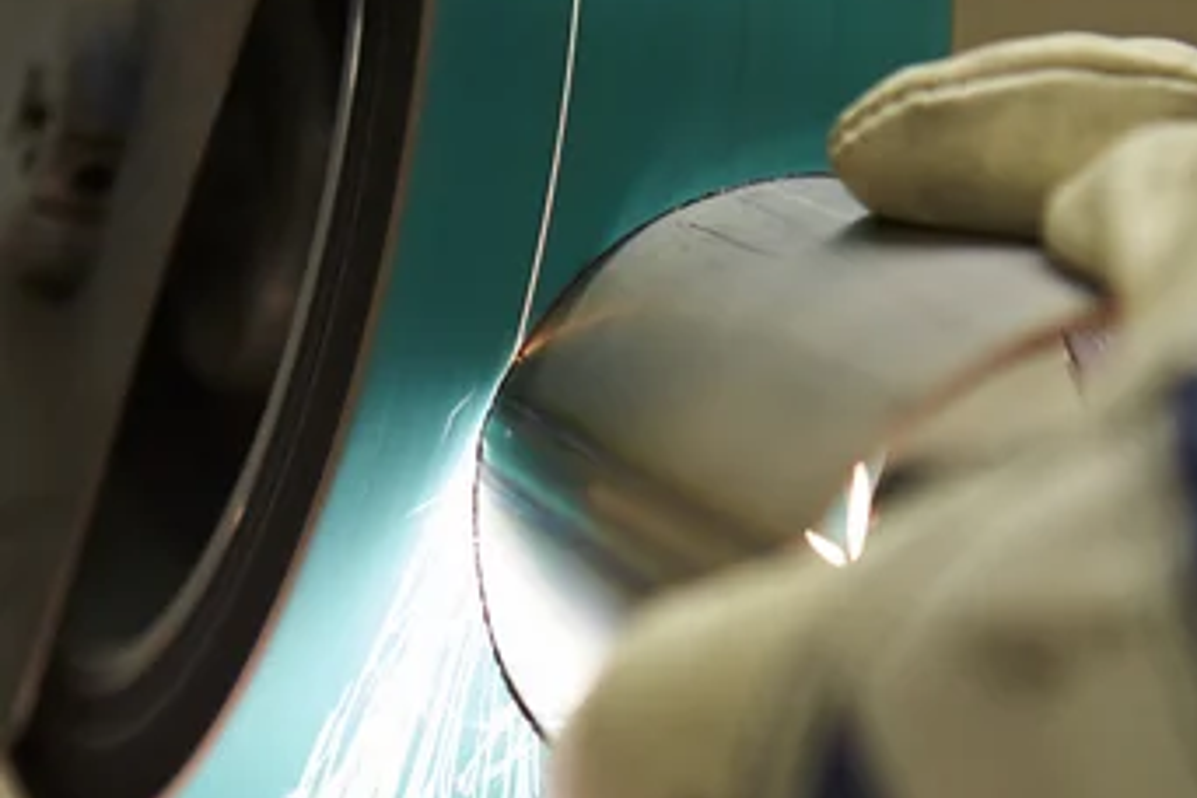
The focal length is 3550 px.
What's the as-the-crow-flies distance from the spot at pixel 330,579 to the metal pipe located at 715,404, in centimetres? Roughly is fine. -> 14 centimetres.
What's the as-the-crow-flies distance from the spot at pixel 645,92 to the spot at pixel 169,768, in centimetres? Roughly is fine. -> 16 centimetres.
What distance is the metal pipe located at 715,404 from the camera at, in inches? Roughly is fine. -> 21 inches.
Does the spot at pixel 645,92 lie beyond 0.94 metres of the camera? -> No.
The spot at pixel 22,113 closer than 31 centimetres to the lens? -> No.
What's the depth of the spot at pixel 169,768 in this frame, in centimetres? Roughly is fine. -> 68 centimetres.
